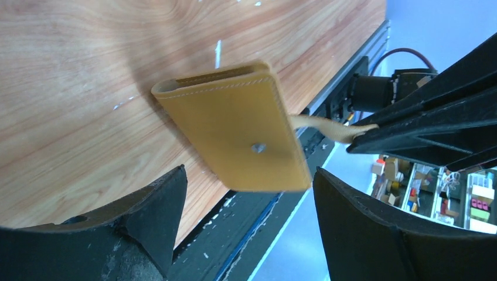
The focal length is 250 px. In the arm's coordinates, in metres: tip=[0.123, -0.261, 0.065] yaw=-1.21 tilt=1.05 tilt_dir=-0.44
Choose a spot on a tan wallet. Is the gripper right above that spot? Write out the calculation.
Tan wallet: at (223, 105)
Going straight down, the gripper lands at: (185, 153)
Offset right in the picture ≈ -0.009 m, after correcting for the viewing angle (in raw pixels, the point is right of the landing spot)
Offset up in the picture ≈ 0.039 m
Picture right, in the arm's axes = (cos(yaw), sin(yaw)) = (cos(-1.21), sin(-1.21)) = (0.353, -0.936)
Picture up, in the arm's axes = (-sin(yaw), cos(yaw)) = (0.936, 0.353)
Move = offset right × picture right + offset up × picture up = -0.009 × (0.353, -0.936) + 0.039 × (0.936, 0.353) = (0.033, 0.022) m
Goal = tip + move = (0.123, -0.261) + (0.033, 0.022) = (0.156, -0.239) m
Length of the move = √(0.033² + 0.022²) = 0.040 m
Lined up (within 0.02 m)? 0.040 ≥ 0.02, so no
